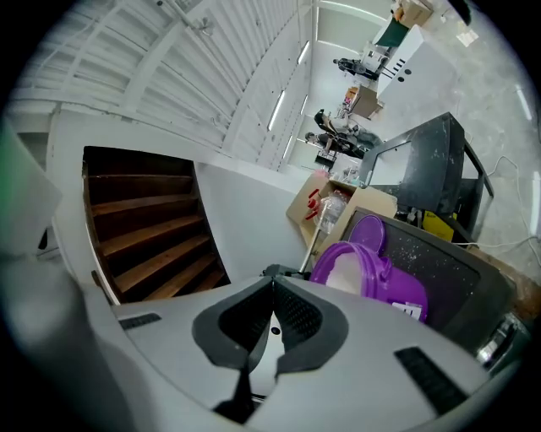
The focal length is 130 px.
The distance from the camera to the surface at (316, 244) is 84.6 centimeters.
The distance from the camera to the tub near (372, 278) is 10.4 centimeters.
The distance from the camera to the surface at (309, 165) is 520.4 centimeters.
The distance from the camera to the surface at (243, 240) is 161.5 centimeters.
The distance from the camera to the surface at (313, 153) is 508.1 centimeters.
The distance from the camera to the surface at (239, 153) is 279.1 centimeters.
